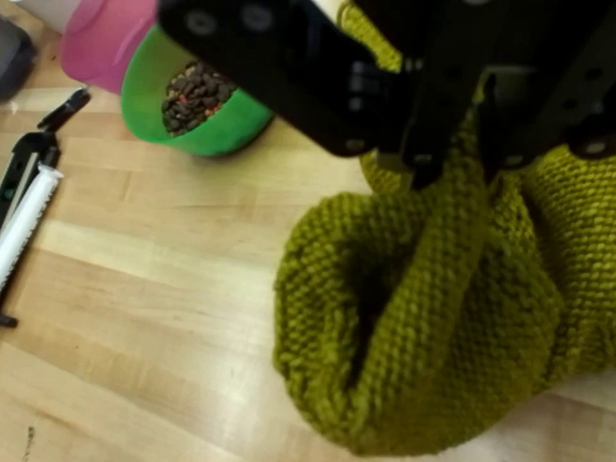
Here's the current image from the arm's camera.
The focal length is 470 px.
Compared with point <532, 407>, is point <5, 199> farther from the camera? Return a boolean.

True

